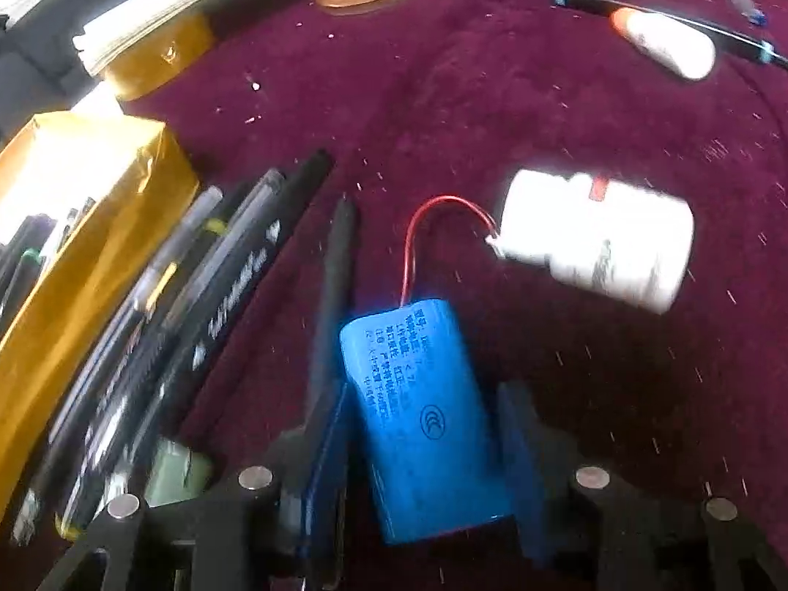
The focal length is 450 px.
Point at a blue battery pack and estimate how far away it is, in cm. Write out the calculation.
Pixel: (433, 454)
Endpoints: (364, 433), (484, 405)
Size in the image = √((484 - 364)² + (433 - 405)²) = 123 px
True size ≈ 3.1 cm
Depth = focal length · true size / size in the image = 450 · 3.1 / 123 = 11.3 cm
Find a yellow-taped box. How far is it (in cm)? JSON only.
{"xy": [144, 179], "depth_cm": 16.7}
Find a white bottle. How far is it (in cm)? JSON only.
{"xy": [616, 239], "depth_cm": 11.2}
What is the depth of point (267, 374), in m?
0.144
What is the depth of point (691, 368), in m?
0.119
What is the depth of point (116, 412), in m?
0.127
